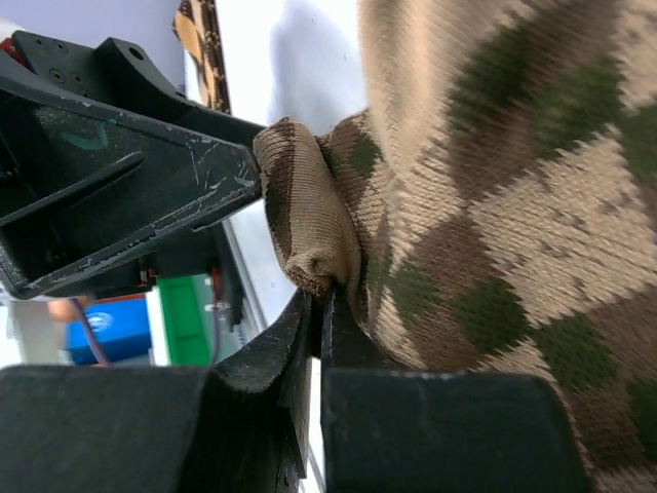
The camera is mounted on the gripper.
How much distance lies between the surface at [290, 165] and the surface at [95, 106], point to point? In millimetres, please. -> Just about 61 millimetres.
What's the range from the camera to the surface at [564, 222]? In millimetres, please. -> Approximately 75 millimetres.
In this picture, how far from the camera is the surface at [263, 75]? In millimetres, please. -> That's 235 millimetres.
